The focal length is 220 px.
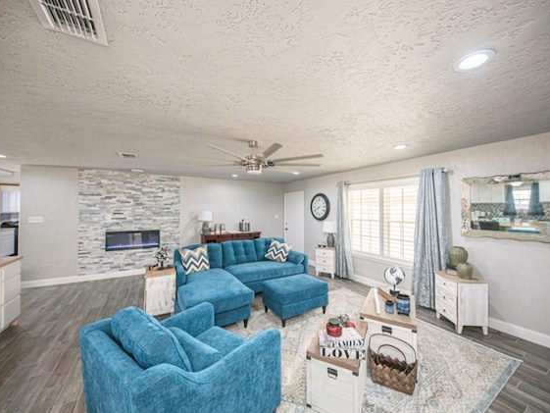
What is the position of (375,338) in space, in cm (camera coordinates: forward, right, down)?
(208, 94, 125)

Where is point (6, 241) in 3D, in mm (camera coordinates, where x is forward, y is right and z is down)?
(5581, -6965, 913)

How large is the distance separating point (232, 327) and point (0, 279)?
2.74 meters

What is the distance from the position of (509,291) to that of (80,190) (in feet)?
24.5

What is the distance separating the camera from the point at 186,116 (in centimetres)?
202

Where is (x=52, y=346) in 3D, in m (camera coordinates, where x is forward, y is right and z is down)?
(2.44, -2.52, 1.58)

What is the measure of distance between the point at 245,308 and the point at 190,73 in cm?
262

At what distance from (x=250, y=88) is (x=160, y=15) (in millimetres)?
688

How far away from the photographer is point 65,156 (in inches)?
140

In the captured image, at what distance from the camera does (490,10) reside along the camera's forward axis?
3.16 ft

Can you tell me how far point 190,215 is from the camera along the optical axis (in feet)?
18.9

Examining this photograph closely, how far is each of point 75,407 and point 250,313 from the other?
184 cm

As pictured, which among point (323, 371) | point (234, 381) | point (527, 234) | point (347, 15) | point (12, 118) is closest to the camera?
point (347, 15)

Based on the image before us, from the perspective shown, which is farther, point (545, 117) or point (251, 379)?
point (545, 117)

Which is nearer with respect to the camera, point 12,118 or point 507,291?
point 12,118

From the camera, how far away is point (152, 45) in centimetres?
114

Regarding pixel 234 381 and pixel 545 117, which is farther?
pixel 545 117

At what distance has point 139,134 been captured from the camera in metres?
2.51

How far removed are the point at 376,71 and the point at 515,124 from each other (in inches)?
79.2

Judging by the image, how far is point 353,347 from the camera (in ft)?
5.39

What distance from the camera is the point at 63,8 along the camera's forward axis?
2.97 ft

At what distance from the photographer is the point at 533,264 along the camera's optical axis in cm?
262

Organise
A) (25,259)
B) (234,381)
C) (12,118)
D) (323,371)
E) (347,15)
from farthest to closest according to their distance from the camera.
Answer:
1. (25,259)
2. (12,118)
3. (323,371)
4. (234,381)
5. (347,15)
